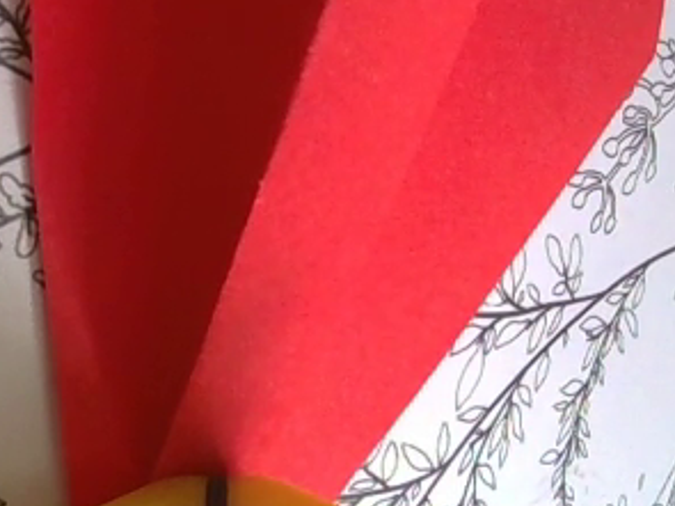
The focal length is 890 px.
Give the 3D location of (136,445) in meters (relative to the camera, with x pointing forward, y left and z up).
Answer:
(0.085, 0.019, -0.018)

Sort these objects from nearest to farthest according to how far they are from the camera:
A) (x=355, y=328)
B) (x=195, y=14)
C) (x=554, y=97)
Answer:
(x=195, y=14)
(x=355, y=328)
(x=554, y=97)

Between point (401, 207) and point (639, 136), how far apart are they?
0.207 feet

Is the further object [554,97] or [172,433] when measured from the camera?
[554,97]

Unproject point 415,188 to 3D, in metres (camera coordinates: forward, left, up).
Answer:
(0.107, -0.009, 0.008)

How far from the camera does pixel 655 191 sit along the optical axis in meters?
0.159

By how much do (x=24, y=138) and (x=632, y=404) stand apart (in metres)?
0.124

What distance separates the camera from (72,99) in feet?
0.248

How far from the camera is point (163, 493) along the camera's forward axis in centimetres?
8.5

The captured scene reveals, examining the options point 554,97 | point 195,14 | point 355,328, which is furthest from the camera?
point 554,97

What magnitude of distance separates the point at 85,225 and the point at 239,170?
0.015 meters

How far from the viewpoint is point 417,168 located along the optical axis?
0.350 feet

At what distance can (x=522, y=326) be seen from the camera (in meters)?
0.137

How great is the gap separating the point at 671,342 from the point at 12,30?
136 millimetres

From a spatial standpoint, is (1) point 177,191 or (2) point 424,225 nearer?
(1) point 177,191

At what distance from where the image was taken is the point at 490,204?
12.1 cm

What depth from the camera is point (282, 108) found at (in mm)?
78

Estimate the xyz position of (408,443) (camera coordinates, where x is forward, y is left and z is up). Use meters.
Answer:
(0.122, -0.009, -0.025)

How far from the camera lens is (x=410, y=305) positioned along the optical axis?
0.368 ft

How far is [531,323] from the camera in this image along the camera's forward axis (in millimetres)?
138

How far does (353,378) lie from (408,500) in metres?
0.026

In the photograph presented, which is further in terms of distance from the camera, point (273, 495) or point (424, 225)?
point (424, 225)

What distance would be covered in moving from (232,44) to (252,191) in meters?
0.013
